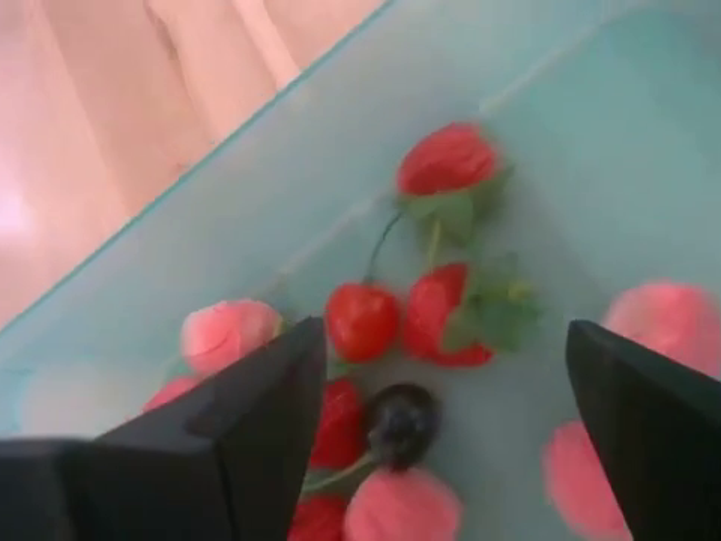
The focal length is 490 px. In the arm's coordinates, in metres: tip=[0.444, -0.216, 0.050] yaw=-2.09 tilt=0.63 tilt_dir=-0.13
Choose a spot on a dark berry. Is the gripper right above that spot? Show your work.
Dark berry: pixel (403, 421)
Where the gripper would land: (473, 357)
Offset right in the picture ≈ -0.022 m
Offset up in the picture ≈ -0.018 m
Picture right, in the arm's axes = (cos(yaw), sin(yaw)) = (cos(-2.09), sin(-2.09)) = (-0.496, -0.868)
Picture up, in the arm's axes = (-sin(yaw), cos(yaw)) = (0.868, -0.496)
Move = offset right * picture right + offset up * picture up = -0.022 * (-0.496, -0.868) + (-0.018) * (0.868, -0.496) = (-0.005, 0.028) m
New position = tip + move = (0.444, -0.216) + (-0.005, 0.028) = (0.439, -0.188) m
Distance to move = sqrt((-0.005)^2 + 0.028^2) = 0.028 m
Lined up (within 0.02 m)? 0.028 >= 0.02, so no
